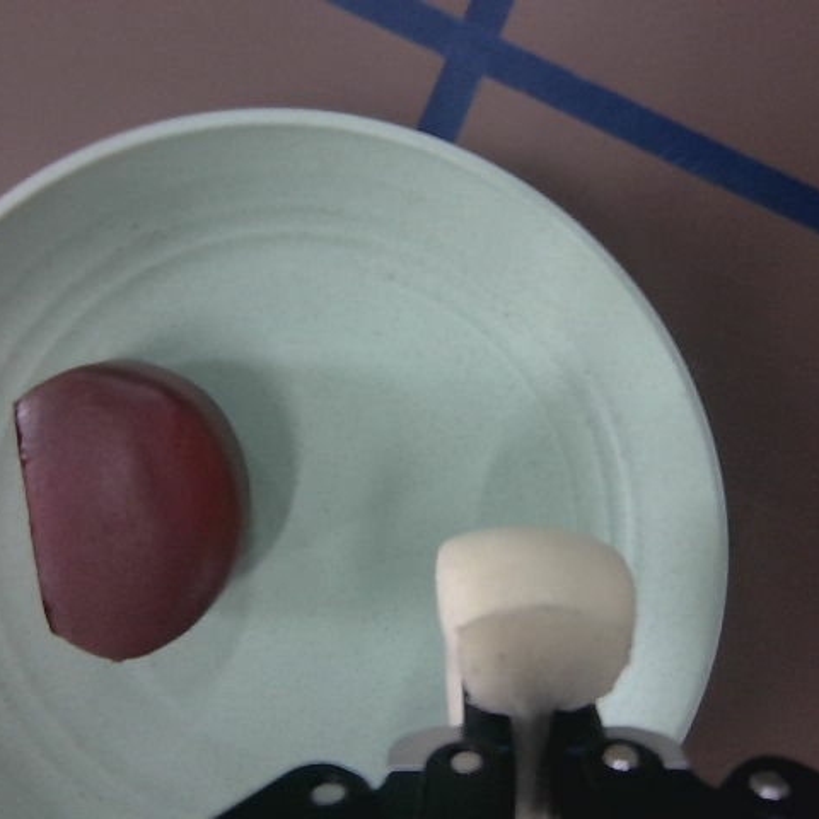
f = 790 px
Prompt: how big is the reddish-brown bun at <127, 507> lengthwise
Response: 2.6 inches

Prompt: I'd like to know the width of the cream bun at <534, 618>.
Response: 1.4 inches

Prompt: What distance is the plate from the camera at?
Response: 7.7 inches

